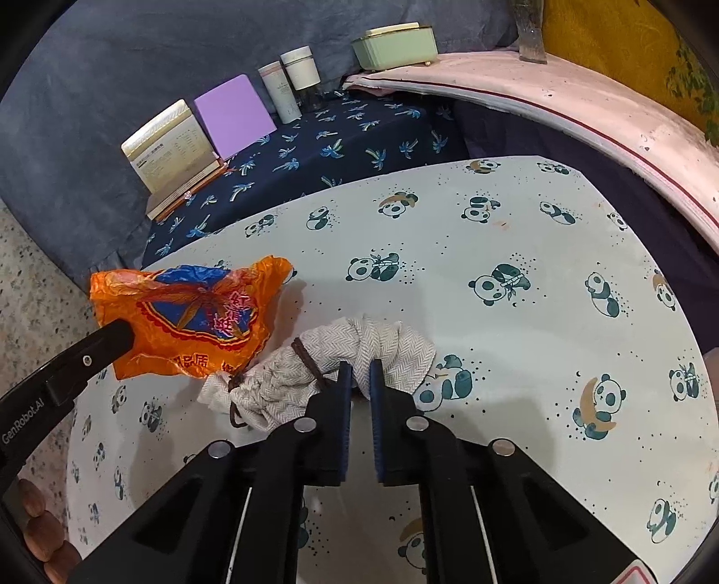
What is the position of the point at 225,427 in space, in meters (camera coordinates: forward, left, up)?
(0.148, 0.085, -0.079)

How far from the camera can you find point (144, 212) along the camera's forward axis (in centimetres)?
57.3

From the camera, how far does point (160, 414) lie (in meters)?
0.167

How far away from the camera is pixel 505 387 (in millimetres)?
119

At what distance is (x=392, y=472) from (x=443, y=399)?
0.228 ft

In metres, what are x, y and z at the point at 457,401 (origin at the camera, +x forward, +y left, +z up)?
(0.123, -0.046, -0.048)

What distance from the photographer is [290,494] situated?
5.1 cm

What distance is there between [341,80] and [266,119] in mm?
257

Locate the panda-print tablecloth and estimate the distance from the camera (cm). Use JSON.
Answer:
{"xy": [517, 252], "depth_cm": 16.1}

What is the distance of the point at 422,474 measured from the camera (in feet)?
0.205

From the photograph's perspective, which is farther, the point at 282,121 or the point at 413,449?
the point at 282,121

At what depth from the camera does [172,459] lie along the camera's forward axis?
0.461 ft

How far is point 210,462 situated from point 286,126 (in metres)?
0.758

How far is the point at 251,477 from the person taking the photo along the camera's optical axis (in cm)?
6.3

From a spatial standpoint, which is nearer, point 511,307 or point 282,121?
point 511,307

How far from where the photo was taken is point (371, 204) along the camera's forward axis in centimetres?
22.9

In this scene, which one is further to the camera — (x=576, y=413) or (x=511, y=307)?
(x=511, y=307)

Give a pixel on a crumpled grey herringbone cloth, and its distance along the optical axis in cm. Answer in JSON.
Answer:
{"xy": [360, 355], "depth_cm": 12.2}

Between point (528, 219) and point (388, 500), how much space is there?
0.662 ft
